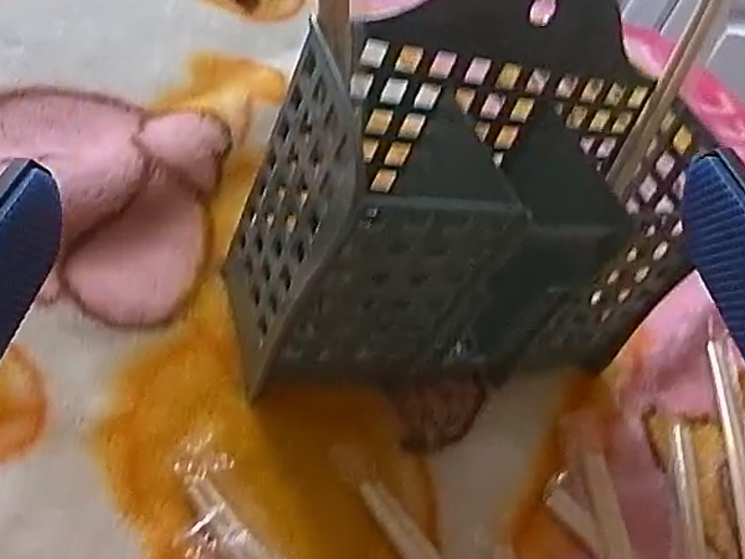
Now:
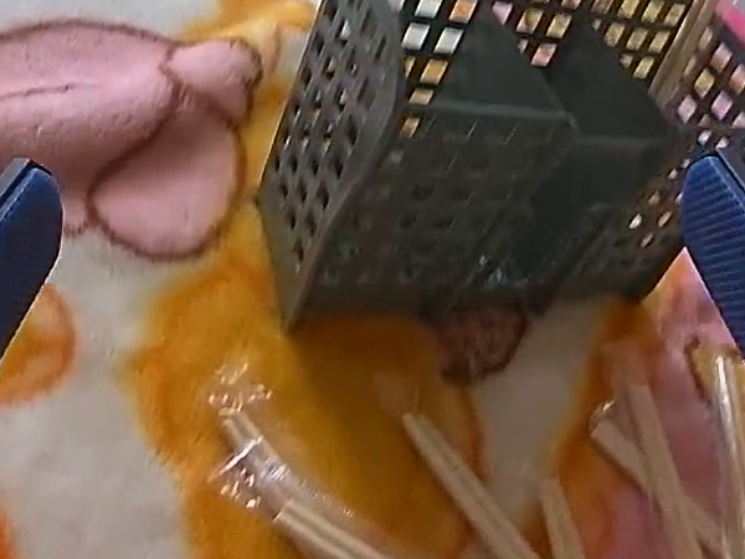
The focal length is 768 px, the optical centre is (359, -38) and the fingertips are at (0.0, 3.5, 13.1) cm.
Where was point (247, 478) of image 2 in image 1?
[210, 542]
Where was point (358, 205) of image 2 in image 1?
[319, 289]
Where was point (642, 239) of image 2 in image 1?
[601, 313]
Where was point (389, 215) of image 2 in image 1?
[350, 298]
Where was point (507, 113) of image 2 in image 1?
[463, 207]
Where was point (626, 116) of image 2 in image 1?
[583, 203]
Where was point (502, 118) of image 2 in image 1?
[458, 212]
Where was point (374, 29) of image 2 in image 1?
[336, 124]
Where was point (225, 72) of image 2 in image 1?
[195, 145]
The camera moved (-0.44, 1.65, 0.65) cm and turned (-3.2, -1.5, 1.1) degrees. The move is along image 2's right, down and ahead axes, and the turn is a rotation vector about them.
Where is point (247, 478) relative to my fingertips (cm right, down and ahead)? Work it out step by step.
Same point in image 1: (210, 542)
Lens distortion: too large to triangulate
Depth by eye ≈ 18.5 cm
Right of the camera ≈ -3.3 cm
Down from the camera ≈ 15.1 cm
From the fingertips = (right, down, depth) - fingertips = (-3.3, 15.1, 18.5) - (0.0, 3.5, 13.1) = (-3.3, 11.6, 5.4) cm
Between the fingers? no
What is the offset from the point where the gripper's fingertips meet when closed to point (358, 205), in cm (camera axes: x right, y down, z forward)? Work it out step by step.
Same point in image 1: (319, 289)
Lens distortion: too large to triangulate
Depth by eye ≈ 21.8 cm
Right of the camera ≈ 0.0 cm
Down from the camera ≈ 7.2 cm
From the fingertips = (right, down, depth) - fingertips = (0.0, 7.2, 21.8) - (0.0, 3.5, 13.1) = (0.0, 3.7, 8.7) cm
Between the fingers? no
